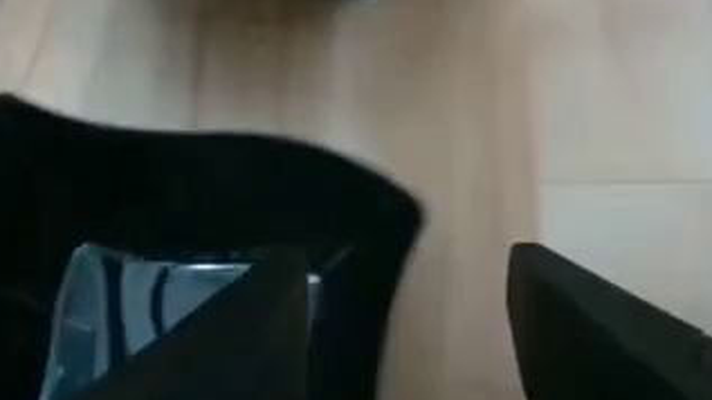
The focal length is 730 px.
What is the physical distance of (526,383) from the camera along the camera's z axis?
100mm

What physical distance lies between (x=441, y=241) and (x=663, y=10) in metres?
0.076

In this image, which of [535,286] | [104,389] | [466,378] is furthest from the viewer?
[466,378]

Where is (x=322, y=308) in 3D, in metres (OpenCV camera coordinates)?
(-0.007, 0.021, 0.147)

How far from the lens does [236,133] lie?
6.24 inches

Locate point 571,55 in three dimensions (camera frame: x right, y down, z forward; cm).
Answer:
(4.9, -3.3, 16.4)

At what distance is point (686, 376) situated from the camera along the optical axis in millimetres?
67

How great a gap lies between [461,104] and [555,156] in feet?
0.077

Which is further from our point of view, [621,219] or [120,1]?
[120,1]

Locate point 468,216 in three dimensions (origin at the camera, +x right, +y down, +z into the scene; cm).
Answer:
(2.4, 0.3, 15.5)

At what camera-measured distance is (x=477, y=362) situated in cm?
14.6

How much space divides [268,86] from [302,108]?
1.0 cm

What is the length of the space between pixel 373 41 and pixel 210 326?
0.346 ft

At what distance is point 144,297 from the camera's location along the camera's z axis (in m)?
0.151

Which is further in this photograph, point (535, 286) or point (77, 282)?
point (77, 282)

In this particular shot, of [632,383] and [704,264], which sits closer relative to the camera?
[632,383]

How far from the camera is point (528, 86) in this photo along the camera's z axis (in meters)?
0.162

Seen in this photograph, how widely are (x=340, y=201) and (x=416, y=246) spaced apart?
18 millimetres

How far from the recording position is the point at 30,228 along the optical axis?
0.140 metres

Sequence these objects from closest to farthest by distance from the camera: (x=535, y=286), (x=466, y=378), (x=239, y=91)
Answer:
(x=535, y=286) → (x=466, y=378) → (x=239, y=91)

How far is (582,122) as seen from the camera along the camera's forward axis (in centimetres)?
15.9

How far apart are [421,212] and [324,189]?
21mm

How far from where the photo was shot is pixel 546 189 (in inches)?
6.10
